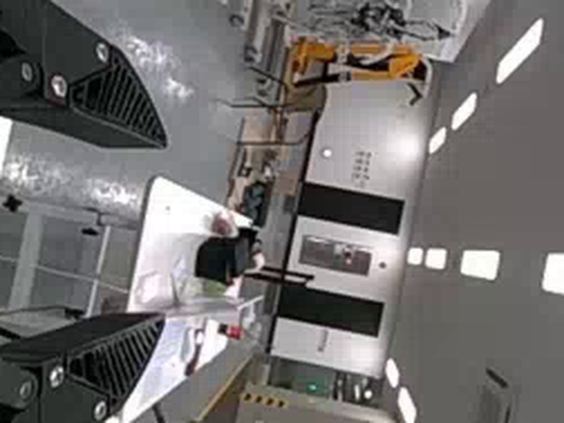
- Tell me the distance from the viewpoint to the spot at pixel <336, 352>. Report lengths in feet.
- Approx. 30.3 feet
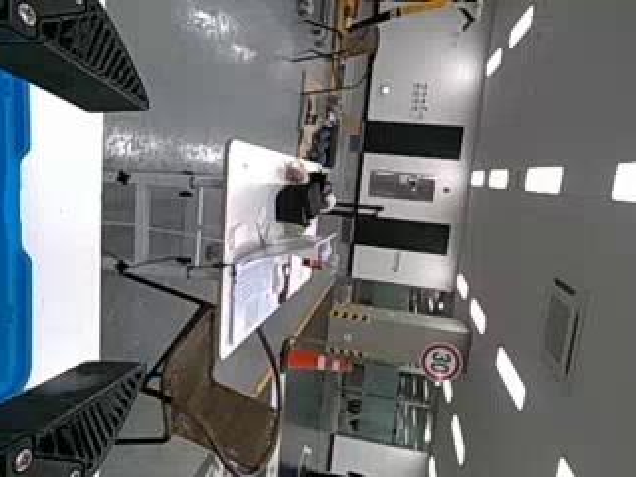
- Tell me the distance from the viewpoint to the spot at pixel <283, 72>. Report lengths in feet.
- Approx. 12.4 feet
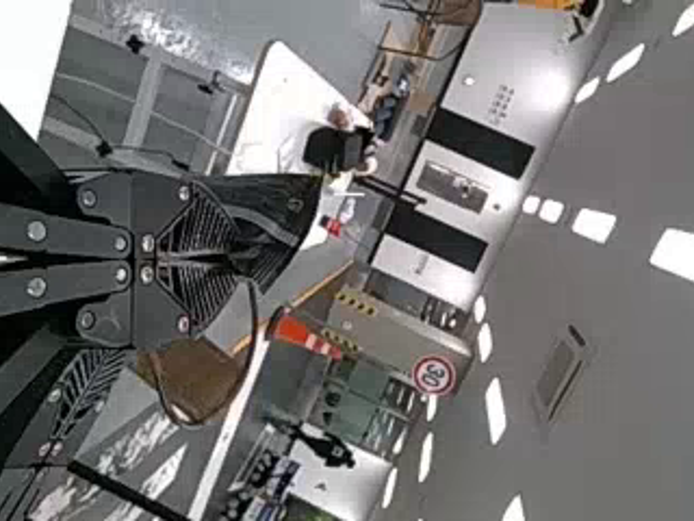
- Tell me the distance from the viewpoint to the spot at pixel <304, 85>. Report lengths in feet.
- Approx. 4.2 feet
